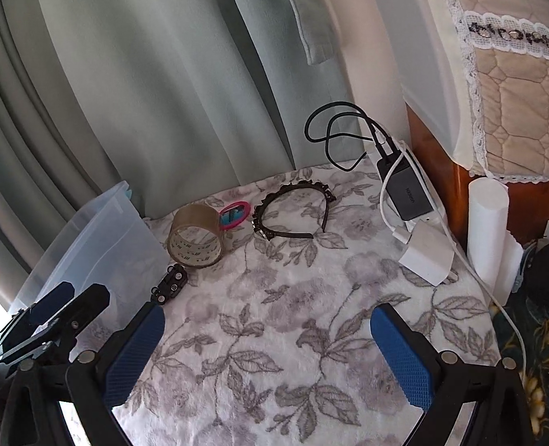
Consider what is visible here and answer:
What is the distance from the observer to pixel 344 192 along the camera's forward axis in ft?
1.228

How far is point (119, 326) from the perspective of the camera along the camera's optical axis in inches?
11.64

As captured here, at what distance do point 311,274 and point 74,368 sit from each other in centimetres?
25.7

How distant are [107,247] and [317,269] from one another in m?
0.290

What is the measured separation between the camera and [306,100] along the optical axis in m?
0.356

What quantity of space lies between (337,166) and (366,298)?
0.822 feet

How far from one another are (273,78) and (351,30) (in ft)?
0.497

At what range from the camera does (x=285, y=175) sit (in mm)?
456

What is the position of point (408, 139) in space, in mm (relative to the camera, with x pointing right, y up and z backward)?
(240, 149, -381)

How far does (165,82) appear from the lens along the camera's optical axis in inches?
13.87

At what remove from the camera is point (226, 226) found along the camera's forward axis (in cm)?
42.4

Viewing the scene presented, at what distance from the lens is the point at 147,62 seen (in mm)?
319

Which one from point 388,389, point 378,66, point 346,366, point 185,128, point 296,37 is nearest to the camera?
point 388,389

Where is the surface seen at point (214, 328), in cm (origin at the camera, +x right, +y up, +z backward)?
(-7.1, -12.7, -27.4)

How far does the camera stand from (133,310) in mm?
326

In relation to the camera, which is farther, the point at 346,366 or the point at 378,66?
the point at 378,66

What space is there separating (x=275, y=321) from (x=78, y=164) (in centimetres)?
58.4

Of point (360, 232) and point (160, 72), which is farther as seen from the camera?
point (160, 72)

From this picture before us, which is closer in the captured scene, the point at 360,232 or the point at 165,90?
the point at 360,232

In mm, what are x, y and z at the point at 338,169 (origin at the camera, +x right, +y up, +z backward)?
(115, 95, -430)

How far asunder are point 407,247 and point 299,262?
0.135 metres

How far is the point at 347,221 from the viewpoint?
1.064 ft

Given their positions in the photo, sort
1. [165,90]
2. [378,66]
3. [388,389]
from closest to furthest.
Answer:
[388,389] < [378,66] < [165,90]
